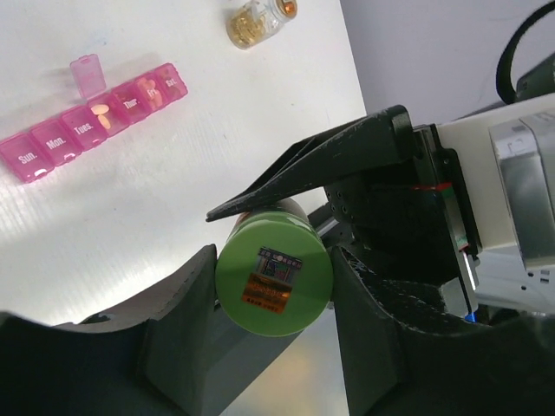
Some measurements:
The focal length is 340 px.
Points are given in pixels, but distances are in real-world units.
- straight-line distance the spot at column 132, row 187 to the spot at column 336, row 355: 18.8 in
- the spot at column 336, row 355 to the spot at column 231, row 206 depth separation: 17.5 in
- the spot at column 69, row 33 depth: 13.2 in
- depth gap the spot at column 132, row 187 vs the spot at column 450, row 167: 9.1 in
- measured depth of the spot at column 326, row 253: 5.5 in
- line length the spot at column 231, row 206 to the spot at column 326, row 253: 2.8 in
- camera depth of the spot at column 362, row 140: 5.8 in
